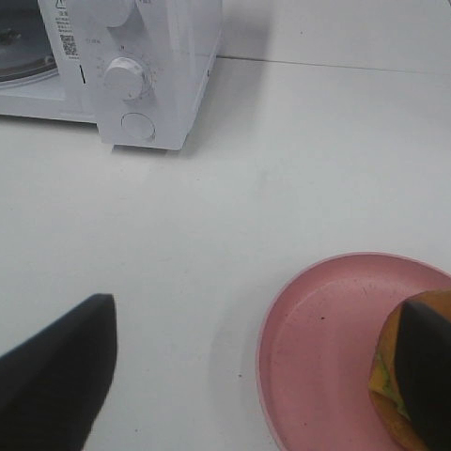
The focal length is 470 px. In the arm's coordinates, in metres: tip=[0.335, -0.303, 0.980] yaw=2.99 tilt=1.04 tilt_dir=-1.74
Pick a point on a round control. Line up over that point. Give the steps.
Round control: at (125, 79)
Where the gripper would land: below the picture
Gap right in the picture ≈ -0.119 m
Gap up in the picture ≈ 0.331 m
Picture right, in the arm's axes = (cos(yaw), sin(yaw)) = (cos(2.99), sin(2.99)) = (-0.989, 0.151)
Picture up, in the arm's axes = (-sin(yaw), cos(yaw)) = (-0.151, -0.989)
Move = gap right · picture right + gap up · picture up = -0.119 · (-0.989, 0.151) + 0.331 · (-0.151, -0.989) = (0.068, -0.345) m
New position = tip + move = (0.335, -0.303) + (0.068, -0.345) = (0.403, -0.648) m
Length of the move = √(0.068² + (-0.345)²) = 0.352 m
Lined up before the move (within 0.02 m)? 0.352 ≥ 0.02, so no
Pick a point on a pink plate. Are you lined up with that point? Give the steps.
Pink plate: at (319, 333)
Where the gripper would land: below the picture
Gap right in the picture ≈ 0.061 m
Gap up in the picture ≈ 0.110 m
Picture right, in the arm's axes = (cos(yaw), sin(yaw)) = (cos(2.99), sin(2.99)) = (-0.989, 0.151)
Picture up, in the arm's axes = (-sin(yaw), cos(yaw)) = (-0.151, -0.989)
Move = gap right · picture right + gap up · picture up = 0.061 · (-0.989, 0.151) + 0.110 · (-0.151, -0.989) = (-0.077, -0.100) m
New position = tip + move = (0.335, -0.303) + (-0.077, -0.100) = (0.258, -0.403) m
Length of the move = √((-0.077)² + (-0.100)²) = 0.126 m
Lined up (within 0.02 m)? 0.126 ≥ 0.02, so no
